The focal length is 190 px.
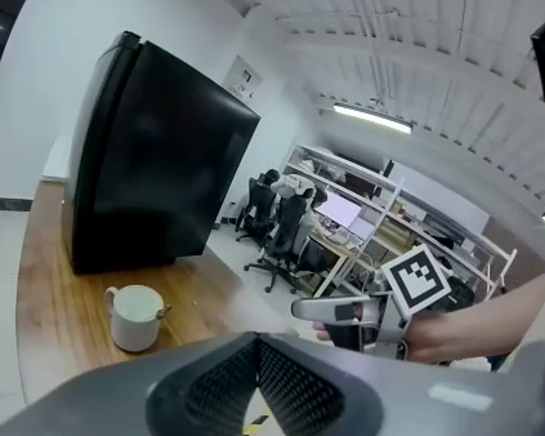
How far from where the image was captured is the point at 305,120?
140.84 inches

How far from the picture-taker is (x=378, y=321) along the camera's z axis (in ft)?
0.664

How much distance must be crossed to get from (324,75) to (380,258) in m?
3.461

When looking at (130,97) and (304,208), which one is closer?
(130,97)

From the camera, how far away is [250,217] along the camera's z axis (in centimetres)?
293.7

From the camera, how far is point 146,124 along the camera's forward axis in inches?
11.84

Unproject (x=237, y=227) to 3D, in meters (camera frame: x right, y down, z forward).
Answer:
(-0.581, 0.158, 3.227)

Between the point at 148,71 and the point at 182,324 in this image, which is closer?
the point at 148,71

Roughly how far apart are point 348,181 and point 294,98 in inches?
106.25

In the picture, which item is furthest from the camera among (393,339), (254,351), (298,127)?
(298,127)

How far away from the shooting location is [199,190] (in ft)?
1.560

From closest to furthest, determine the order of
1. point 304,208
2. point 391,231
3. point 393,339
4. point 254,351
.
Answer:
1. point 254,351
2. point 393,339
3. point 304,208
4. point 391,231

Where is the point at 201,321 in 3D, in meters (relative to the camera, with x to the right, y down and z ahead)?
(-0.160, 0.237, 0.388)

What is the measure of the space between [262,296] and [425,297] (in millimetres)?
1866

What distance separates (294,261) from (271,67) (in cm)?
244.9

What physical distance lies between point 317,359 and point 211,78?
2.384 meters

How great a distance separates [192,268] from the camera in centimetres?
55.2

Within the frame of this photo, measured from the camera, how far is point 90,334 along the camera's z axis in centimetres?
21.5

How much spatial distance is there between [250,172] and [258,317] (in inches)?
107.28

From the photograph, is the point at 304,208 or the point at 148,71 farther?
the point at 304,208

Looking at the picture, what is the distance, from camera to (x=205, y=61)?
1.645m

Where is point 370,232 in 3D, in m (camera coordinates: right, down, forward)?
(1.211, 0.165, 2.305)

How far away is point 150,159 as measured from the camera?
33.9cm
